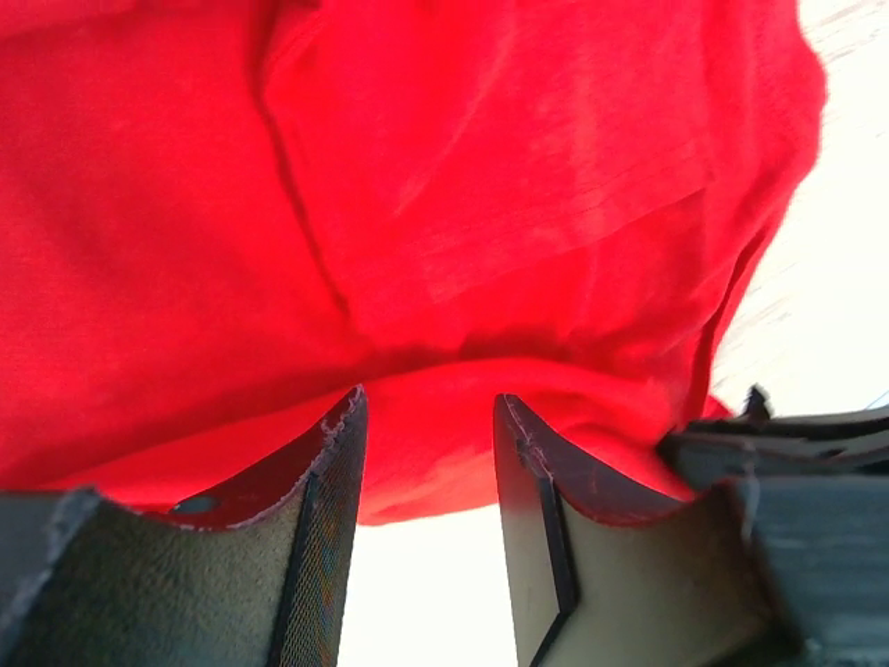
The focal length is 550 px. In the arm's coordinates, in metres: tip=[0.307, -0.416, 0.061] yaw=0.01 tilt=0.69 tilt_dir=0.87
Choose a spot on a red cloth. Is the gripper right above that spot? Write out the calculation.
Red cloth: at (442, 204)
Going straight down, the gripper lands at: (377, 352)
Offset right in the image ≈ 0.021 m
Offset up in the image ≈ 0.048 m
Image right, in the arm's axes = (cos(yaw), sin(yaw)) = (cos(0.01), sin(0.01)) = (1.000, 0.010)
Image up, in the arm's axes = (-sin(yaw), cos(yaw)) = (-0.010, 1.000)
Move = offset right * image right + offset up * image up = 0.021 * (1.000, 0.010) + 0.048 * (-0.010, 1.000) = (0.021, 0.048) m
Goal = tip + move = (0.307, -0.416) + (0.021, 0.048) = (0.328, -0.368) m
Distance to move = sqrt(0.021^2 + 0.048^2) = 0.052 m
Lined up (within 0.02 m)? 0.052 >= 0.02, so no
